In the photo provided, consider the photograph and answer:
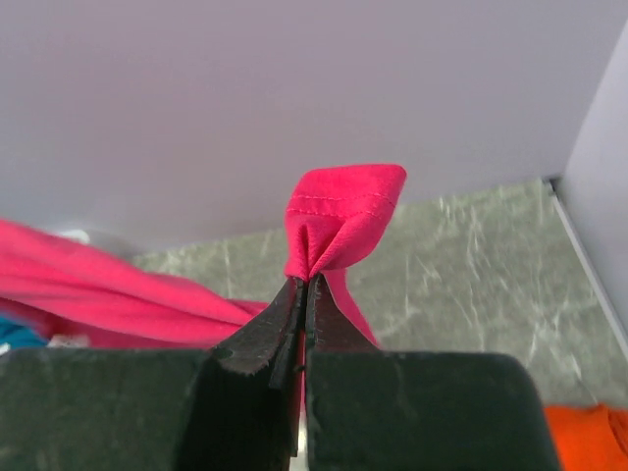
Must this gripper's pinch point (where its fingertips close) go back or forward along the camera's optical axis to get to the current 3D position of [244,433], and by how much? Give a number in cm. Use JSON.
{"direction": "back", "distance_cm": 9.9}

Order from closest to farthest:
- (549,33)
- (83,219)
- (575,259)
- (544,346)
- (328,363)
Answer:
(328,363), (549,33), (544,346), (575,259), (83,219)

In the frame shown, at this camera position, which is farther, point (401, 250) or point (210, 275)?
point (210, 275)

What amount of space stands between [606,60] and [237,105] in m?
0.454

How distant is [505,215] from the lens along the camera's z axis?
2.027ft

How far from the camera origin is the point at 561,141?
0.573 meters

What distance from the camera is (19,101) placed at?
0.468 m

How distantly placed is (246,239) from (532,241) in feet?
1.583

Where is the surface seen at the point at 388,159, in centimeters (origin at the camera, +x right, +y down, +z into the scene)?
(10.1, -11.3, 58.8)

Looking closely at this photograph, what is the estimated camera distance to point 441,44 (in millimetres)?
434

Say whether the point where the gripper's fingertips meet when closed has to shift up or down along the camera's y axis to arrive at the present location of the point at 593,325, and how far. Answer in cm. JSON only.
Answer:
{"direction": "down", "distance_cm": 10.4}

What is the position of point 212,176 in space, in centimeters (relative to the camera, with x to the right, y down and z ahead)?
(-17.0, -8.9, 59.8)

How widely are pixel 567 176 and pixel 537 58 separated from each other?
24.7 centimetres

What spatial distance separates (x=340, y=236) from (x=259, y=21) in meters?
0.348

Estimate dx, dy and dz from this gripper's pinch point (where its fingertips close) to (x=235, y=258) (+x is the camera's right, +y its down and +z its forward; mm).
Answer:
(-154, 27, 560)

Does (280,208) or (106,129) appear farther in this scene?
(280,208)

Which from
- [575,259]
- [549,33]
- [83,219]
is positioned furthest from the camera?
[83,219]

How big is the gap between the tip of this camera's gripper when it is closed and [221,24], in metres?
0.362

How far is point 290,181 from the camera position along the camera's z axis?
2.022 feet

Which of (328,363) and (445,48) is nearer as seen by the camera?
(328,363)

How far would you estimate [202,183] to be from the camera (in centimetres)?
61.0

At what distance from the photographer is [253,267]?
2.259 feet

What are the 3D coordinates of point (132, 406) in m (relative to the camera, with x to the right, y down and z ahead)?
(-0.015, 0.014, 0.031)

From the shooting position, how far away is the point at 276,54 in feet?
1.425

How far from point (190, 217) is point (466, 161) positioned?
47.4 cm

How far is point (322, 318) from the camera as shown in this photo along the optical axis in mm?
97

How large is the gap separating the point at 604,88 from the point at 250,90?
0.444m
